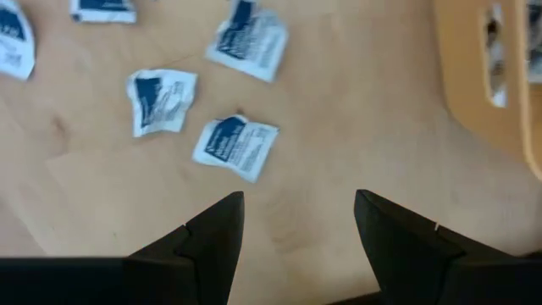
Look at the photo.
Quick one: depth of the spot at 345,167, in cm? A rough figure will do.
About 20 centimeters.

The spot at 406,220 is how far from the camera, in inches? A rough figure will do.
About 3 inches.

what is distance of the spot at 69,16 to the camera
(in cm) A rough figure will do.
About 17 centimeters.

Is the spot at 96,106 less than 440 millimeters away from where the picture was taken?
Yes.

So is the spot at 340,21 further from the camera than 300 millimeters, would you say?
No.

